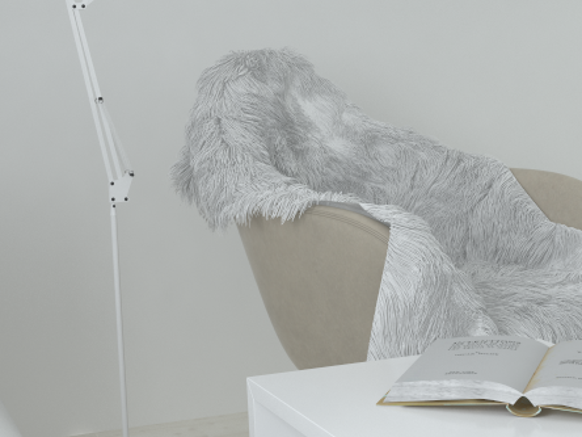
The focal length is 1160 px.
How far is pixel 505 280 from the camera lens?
229 centimetres

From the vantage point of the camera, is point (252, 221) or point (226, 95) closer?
point (252, 221)

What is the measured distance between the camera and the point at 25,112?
2888 mm

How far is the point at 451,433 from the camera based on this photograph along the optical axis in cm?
132

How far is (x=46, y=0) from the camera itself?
288 cm

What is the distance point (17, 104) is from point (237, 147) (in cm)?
83

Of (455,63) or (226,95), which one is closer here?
(226,95)

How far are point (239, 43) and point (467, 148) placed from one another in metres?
0.75

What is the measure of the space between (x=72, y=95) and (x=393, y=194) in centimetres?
89

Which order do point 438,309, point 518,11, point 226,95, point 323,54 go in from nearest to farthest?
point 438,309
point 226,95
point 323,54
point 518,11

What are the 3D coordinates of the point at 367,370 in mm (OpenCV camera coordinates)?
(100, 201, 1593)

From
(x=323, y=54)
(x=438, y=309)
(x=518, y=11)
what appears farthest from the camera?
(x=518, y=11)

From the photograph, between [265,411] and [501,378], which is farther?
[265,411]

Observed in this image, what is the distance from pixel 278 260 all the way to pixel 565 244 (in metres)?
0.61

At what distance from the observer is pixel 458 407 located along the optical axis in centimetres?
142

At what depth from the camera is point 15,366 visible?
9.67 feet

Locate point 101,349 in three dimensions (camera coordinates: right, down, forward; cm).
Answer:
(-49, 34, 303)

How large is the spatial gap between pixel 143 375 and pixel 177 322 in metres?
0.17

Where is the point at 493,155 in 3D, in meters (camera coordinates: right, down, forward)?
(0.58, -0.18, 3.42)

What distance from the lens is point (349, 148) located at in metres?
2.61

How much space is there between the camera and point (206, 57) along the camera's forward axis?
10.0ft

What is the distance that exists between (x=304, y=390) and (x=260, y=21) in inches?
69.4

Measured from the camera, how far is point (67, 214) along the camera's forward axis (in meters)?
2.96
